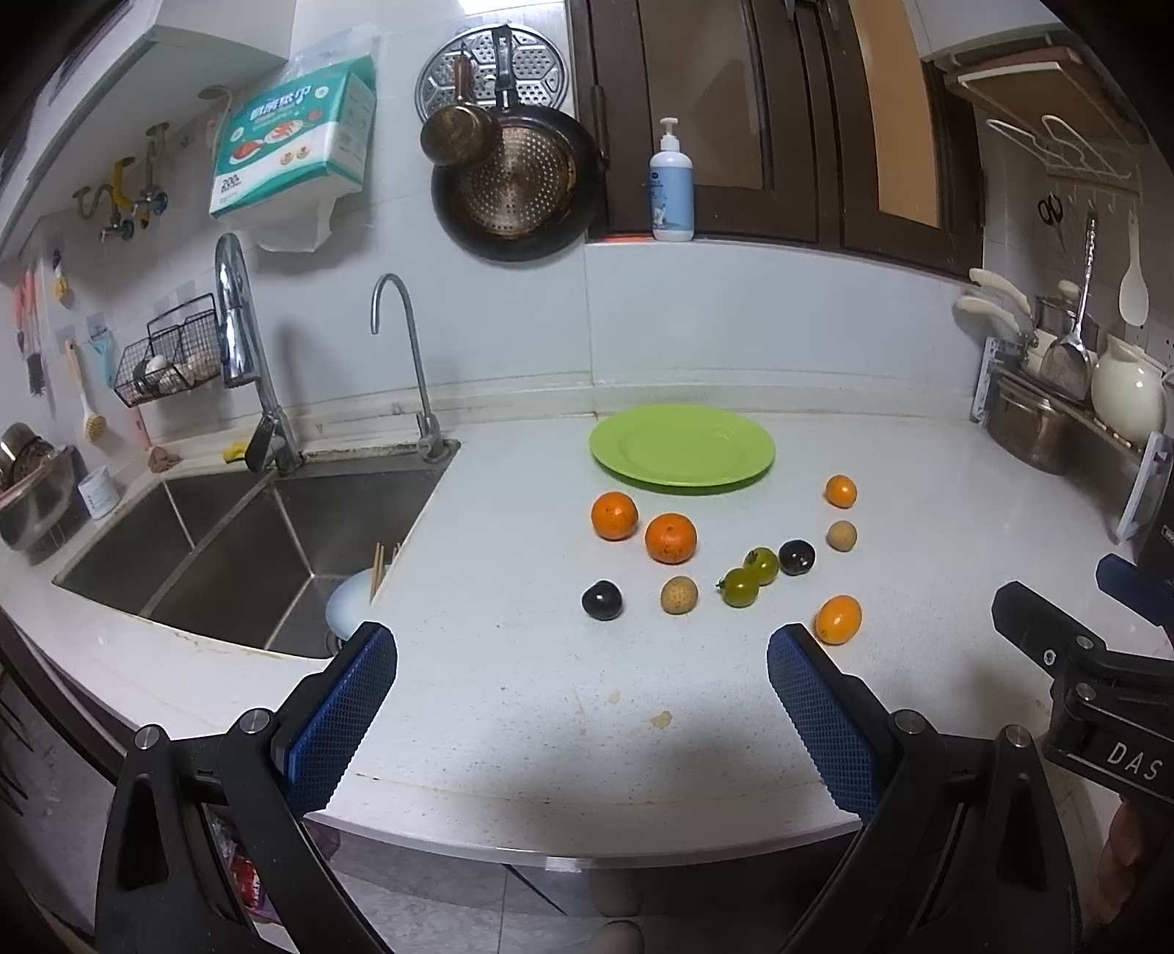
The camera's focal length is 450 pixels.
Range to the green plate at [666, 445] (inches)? 21.0 in or so.
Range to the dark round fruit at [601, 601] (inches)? 12.0 in or so.
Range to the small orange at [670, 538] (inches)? 13.6 in or so.
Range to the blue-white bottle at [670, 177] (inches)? 18.8 in or so.
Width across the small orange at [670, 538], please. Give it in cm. My estimate is 4.1 cm.
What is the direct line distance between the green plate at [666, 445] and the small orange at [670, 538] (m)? Roughly 0.214 m in a straight line.
